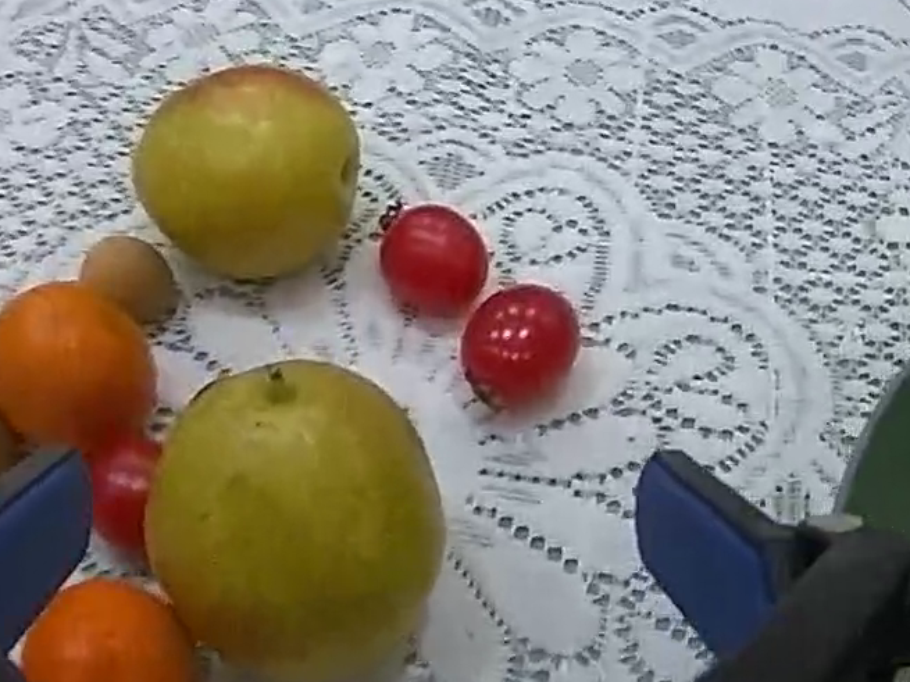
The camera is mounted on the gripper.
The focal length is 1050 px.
Is the fruit located at (293, 527) too wide for a parallel gripper with a 4 cm stroke?
=> Yep.
State which way the fruit located at (293, 527) must move sideways for it to be horizontally centred in the photo.
=> Right.
